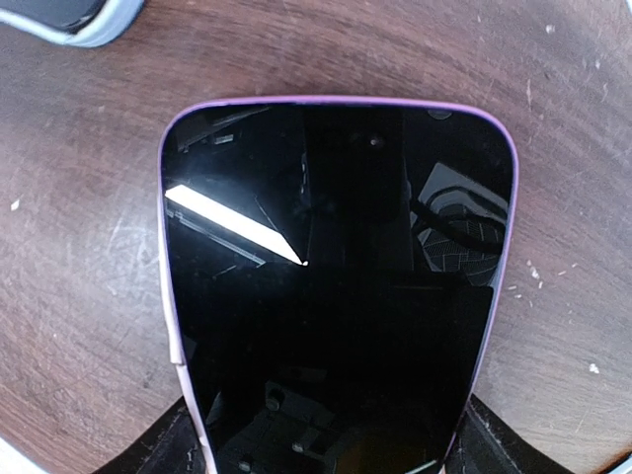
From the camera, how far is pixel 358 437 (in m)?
0.082

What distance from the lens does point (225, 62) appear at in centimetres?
7.5

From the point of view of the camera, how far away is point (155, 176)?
0.080 meters

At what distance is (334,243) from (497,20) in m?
0.078

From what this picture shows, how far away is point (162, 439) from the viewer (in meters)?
0.062

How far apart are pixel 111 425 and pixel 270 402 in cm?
7.6

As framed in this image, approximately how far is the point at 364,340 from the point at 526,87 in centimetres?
8.2

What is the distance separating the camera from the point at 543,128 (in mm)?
78

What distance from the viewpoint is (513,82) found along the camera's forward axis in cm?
7.6

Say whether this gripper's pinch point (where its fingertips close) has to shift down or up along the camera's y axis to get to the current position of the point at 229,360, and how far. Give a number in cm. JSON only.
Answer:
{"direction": "up", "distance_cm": 2.2}

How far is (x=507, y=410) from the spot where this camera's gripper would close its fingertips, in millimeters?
67

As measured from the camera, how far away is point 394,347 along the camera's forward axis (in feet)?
0.266

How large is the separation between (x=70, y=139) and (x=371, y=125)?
86 mm

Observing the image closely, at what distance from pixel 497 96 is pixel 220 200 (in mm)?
77

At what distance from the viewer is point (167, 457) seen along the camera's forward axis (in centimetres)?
6.2

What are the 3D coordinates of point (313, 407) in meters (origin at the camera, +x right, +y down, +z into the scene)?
(-0.002, 0.046, 0.082)

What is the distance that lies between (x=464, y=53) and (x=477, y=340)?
0.078 meters

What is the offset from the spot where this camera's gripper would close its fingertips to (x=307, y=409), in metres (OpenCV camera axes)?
(-0.005, -0.007, -0.010)

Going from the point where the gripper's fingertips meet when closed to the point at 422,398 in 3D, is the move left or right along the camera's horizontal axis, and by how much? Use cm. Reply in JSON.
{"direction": "right", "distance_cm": 2.6}

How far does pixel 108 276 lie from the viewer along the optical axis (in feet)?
0.281

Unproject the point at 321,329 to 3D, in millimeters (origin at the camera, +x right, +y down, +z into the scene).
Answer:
(0, 23, 80)

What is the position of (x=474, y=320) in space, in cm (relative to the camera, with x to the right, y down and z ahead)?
(4.1, 2.3, 8.2)
